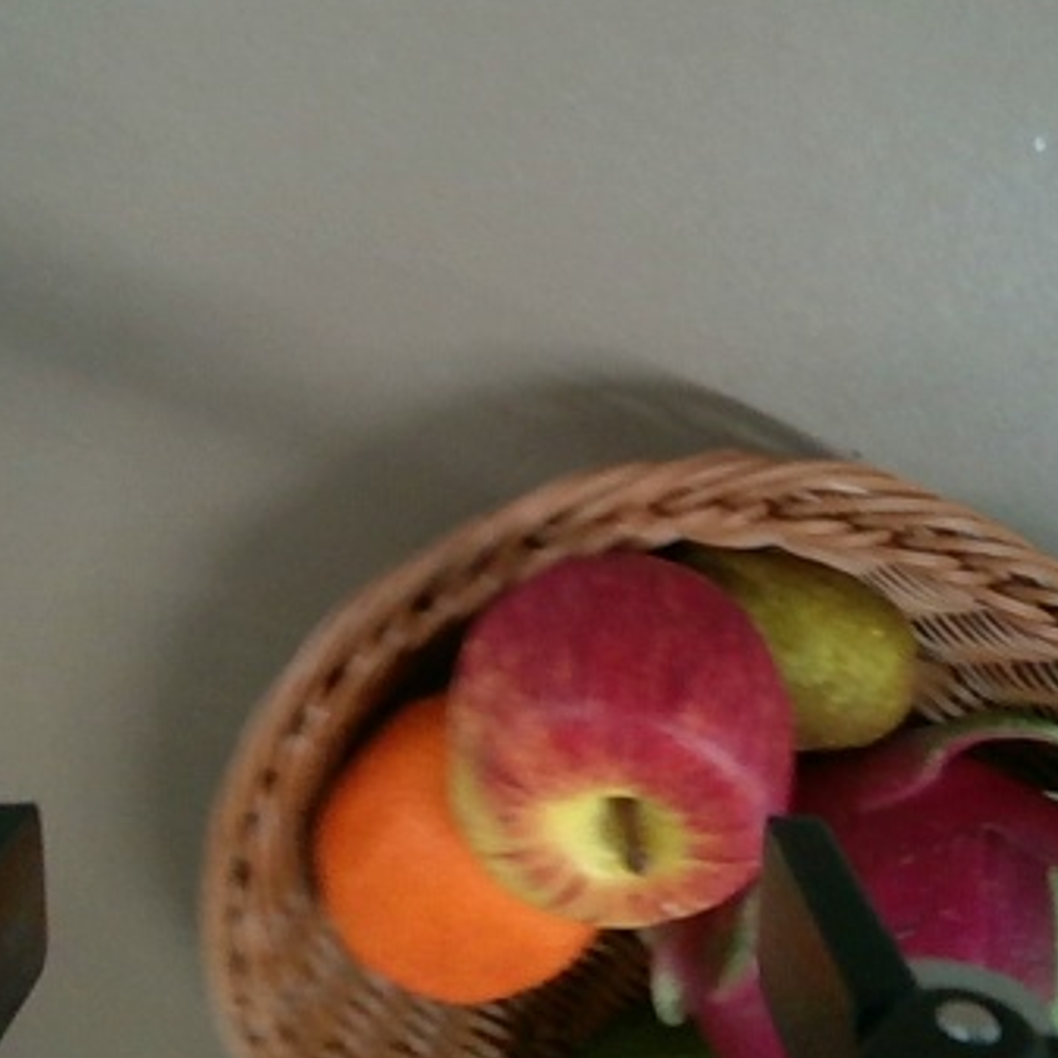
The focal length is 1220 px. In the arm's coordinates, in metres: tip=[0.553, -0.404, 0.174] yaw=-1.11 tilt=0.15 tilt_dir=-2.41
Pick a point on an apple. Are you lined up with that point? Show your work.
Apple: pixel (623, 736)
Going straight down, the gripper lands at: (413, 593)
Gap right in the image ≈ 0.038 m
Gap up in the image ≈ -0.009 m
Image right, in the arm's axes = (cos(yaw), sin(yaw)) = (cos(-1.11), sin(-1.11)) = (0.445, -0.896)
Image up, in the arm's axes = (-sin(yaw), cos(yaw)) = (0.896, 0.445)
Move = gap right · image right + gap up · image up = 0.038 · (0.445, -0.896) + (-0.009) · (0.896, 0.445) = (0.009, -0.038) m
Target = tip + move = (0.553, -0.404) + (0.009, -0.038) = (0.562, -0.442) m
Distance to move = √(0.009² + (-0.038)²) = 0.039 m
Lined up (within 0.02 m)? 0.039 ≥ 0.02, so no
